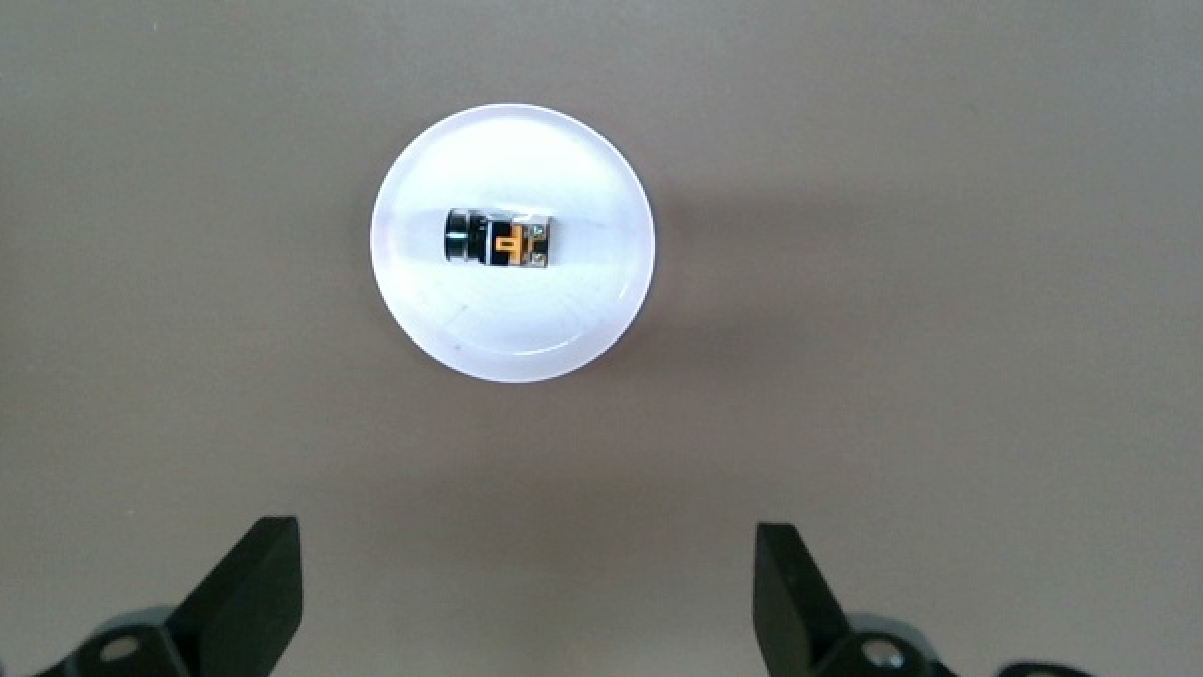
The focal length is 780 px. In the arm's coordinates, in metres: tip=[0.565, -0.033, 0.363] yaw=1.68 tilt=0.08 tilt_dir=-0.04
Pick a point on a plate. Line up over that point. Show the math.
Plate: pixel (523, 339)
Where the gripper would land: (570, 245)
Error right in the image ≈ -0.033 m
Error up in the image ≈ -0.066 m
Image right, in the arm's axes = (cos(yaw), sin(yaw)) = (cos(1.68), sin(1.68)) = (-0.109, 0.994)
Image up, in the arm's axes = (-sin(yaw), cos(yaw)) = (-0.994, -0.109)
Move = error right * image right + error up * image up = -0.033 * (-0.109, 0.994) + (-0.066) * (-0.994, -0.109) = (0.069, -0.026) m
Target = tip + move = (0.565, -0.033) + (0.069, -0.026) = (0.634, -0.059) m
Length of the move = sqrt(0.069^2 + (-0.026)^2) = 0.074 m
Lined up to begin with (within 0.02 m)? 0.074 >= 0.02, so no
